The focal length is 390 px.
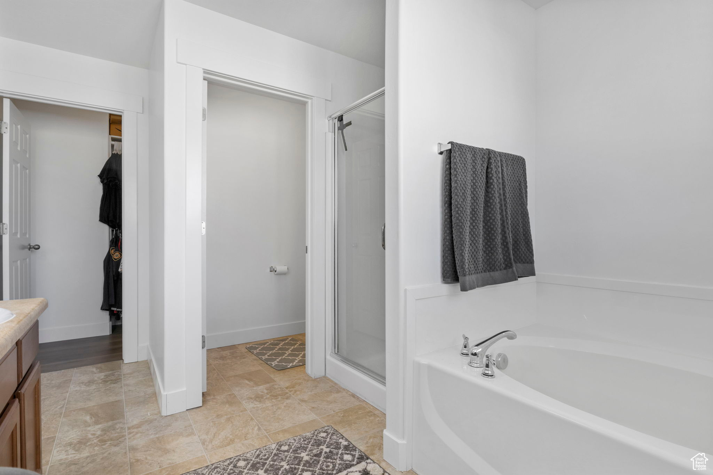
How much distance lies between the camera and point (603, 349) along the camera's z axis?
1.79 metres

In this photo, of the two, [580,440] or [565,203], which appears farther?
[565,203]

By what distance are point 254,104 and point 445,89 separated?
7.37 feet

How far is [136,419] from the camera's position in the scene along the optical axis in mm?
2076

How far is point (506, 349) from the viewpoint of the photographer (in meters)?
1.86

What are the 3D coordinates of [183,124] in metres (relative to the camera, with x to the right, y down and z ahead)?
(-0.96, -0.63, 2.18)

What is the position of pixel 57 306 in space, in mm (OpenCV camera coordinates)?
(-2714, 625, 3553)

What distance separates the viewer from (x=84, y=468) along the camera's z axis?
64.5 inches

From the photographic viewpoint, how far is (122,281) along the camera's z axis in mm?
3463

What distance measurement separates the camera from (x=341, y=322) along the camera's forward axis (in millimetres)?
2641

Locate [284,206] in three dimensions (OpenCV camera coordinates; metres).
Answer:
(-0.69, -0.30, 3.73)

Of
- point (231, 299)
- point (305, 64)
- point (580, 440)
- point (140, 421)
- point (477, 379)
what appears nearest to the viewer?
point (580, 440)

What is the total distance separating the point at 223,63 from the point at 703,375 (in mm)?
2751

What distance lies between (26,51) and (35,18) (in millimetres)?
417

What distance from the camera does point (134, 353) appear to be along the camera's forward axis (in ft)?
9.96

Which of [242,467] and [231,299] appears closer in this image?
[242,467]

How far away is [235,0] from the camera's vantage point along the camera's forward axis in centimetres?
217

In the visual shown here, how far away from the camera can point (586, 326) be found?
2061 mm

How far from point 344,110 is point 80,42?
1840mm

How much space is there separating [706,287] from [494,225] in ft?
2.94

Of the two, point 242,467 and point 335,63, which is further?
point 335,63

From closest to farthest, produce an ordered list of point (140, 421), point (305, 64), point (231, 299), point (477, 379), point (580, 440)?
1. point (580, 440)
2. point (477, 379)
3. point (140, 421)
4. point (305, 64)
5. point (231, 299)

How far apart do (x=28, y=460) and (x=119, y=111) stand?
2563 millimetres
